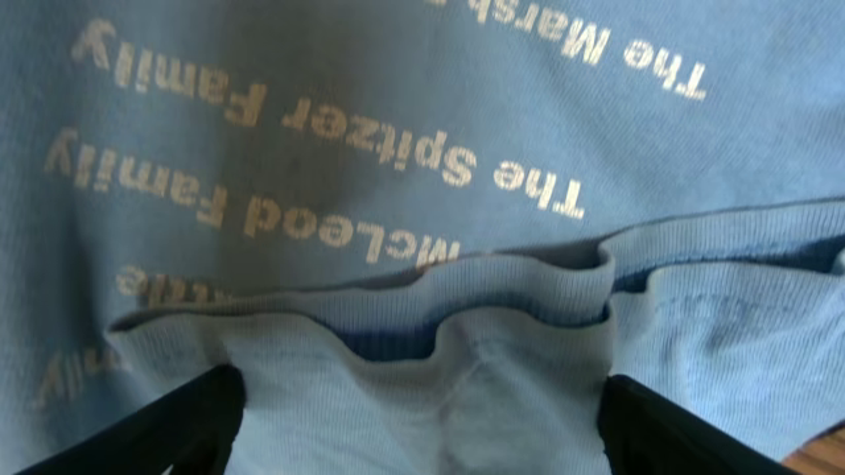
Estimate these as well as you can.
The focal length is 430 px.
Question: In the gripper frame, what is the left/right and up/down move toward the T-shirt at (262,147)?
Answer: left by 3.3 cm, up by 5.0 cm

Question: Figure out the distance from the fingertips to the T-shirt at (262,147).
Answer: 6.2 cm

